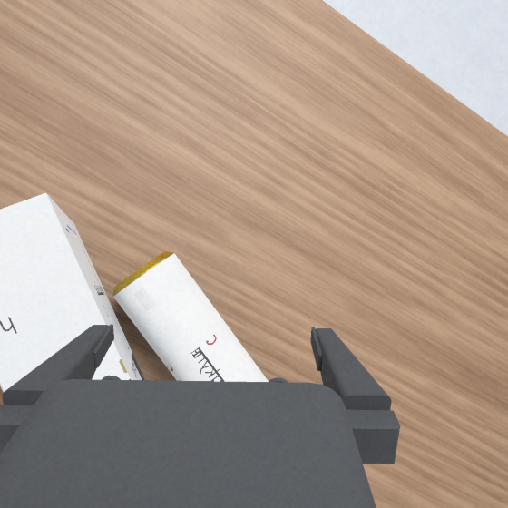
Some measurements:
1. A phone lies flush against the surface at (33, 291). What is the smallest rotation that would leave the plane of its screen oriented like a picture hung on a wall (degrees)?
approximately 90°
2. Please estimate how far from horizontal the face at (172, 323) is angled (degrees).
approximately 11°
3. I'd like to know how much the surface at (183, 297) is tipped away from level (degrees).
approximately 26°
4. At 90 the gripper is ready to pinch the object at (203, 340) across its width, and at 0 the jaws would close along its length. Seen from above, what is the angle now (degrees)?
approximately 52°
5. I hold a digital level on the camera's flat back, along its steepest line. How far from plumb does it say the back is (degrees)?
approximately 75°
